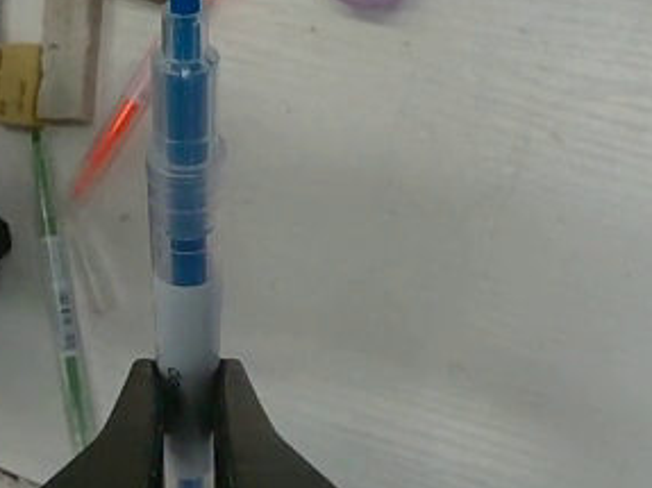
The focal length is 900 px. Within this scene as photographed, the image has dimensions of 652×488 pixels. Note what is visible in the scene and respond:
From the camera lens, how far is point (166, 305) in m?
0.125

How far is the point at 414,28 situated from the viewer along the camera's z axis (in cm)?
31.4

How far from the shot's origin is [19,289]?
0.352m

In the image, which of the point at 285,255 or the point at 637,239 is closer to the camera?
the point at 637,239

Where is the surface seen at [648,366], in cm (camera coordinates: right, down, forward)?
(10.0, 3.8, 29.4)

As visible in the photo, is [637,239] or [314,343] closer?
[637,239]

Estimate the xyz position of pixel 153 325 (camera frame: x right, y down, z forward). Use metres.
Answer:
(-0.066, 0.031, 0.338)

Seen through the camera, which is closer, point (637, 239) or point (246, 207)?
point (637, 239)

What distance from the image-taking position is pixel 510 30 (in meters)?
0.306

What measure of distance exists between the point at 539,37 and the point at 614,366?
0.357 ft

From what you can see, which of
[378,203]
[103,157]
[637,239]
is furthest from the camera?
[103,157]

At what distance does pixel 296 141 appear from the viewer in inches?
12.77

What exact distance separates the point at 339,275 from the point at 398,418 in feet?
0.175

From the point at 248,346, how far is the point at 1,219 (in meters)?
0.118

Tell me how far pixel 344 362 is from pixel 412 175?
0.069 m

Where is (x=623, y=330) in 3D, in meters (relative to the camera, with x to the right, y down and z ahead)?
(0.093, 0.027, 0.296)

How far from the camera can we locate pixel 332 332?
32.0 cm

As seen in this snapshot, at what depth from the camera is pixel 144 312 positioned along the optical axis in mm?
338

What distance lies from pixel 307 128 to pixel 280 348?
0.080 m

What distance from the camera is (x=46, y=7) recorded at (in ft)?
1.114

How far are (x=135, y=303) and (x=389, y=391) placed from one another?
0.102m

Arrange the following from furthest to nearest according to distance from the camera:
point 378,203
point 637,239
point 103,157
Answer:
point 103,157, point 378,203, point 637,239

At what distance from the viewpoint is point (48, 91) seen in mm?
338
